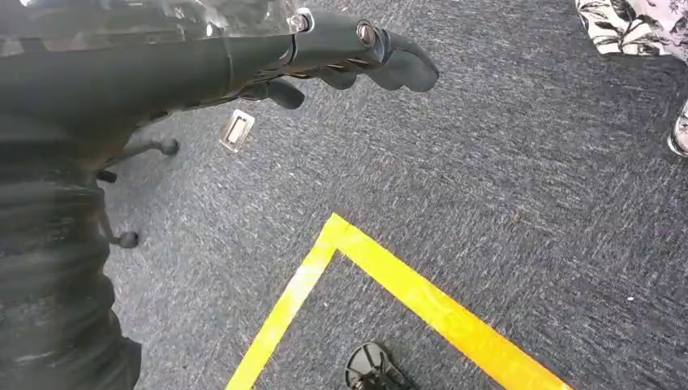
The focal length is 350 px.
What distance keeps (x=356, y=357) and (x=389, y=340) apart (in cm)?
6.8

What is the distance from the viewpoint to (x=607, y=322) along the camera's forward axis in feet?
1.464

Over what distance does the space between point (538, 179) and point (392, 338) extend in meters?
0.355

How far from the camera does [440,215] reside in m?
0.611

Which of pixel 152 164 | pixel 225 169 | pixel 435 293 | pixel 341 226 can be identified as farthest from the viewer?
pixel 152 164

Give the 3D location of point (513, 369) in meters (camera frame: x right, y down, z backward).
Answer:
(0.233, 0.246, -0.490)

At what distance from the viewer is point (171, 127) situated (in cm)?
127.9

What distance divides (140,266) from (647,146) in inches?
52.52

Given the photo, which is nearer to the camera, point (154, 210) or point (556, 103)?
point (556, 103)

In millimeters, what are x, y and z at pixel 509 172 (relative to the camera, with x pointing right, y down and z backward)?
(259, -39, -563)

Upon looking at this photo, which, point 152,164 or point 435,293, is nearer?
point 435,293

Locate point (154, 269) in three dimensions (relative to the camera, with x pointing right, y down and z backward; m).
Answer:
(-0.623, 0.232, -1.102)

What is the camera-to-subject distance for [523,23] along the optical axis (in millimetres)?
606

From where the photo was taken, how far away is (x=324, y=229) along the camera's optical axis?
747mm

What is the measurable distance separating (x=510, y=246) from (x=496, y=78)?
298 millimetres

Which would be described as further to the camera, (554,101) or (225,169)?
(225,169)

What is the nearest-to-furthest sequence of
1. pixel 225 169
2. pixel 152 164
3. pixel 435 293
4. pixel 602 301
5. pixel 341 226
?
1. pixel 602 301
2. pixel 435 293
3. pixel 341 226
4. pixel 225 169
5. pixel 152 164

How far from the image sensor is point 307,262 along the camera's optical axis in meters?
0.752

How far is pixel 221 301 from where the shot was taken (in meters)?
0.882

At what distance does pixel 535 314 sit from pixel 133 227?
1.302 meters

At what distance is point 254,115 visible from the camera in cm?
99.1

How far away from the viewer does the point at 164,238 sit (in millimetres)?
1112

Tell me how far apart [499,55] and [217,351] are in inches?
35.23
